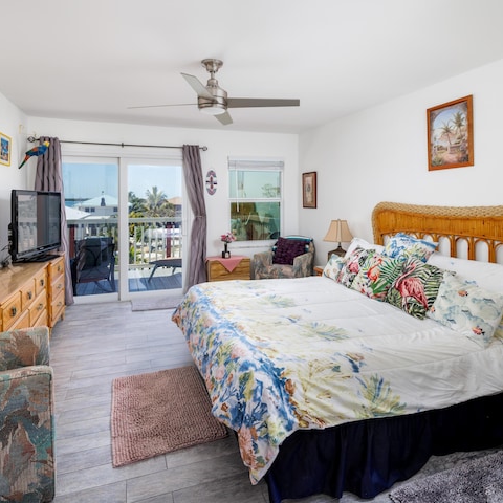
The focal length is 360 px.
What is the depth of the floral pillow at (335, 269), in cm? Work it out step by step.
Edges: (338, 255), (328, 278)
True size ≈ 24.9 cm
Size in the image = √((338 − 328)² + (278 − 255)²) = 25 px
Distance from the camera = focal length × true size ÷ size in the image = 360 × 24.9 ÷ 25 = 358.6 cm
